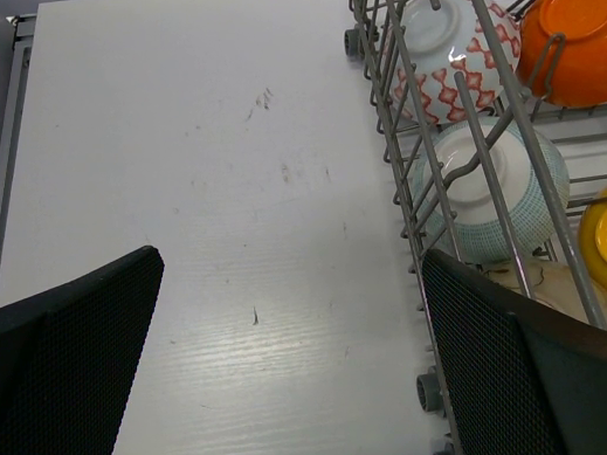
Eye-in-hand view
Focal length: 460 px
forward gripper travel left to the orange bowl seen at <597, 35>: 23.0cm.
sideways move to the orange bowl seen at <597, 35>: Right 21.7cm.
